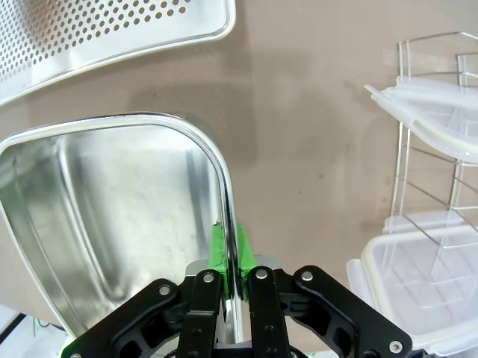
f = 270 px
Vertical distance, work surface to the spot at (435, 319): 5.4 inches
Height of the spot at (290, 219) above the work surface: 0.0 inches
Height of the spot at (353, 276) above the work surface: 3.1 inches
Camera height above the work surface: 10.8 inches
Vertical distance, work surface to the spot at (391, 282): 3.5 inches
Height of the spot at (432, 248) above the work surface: 2.1 inches
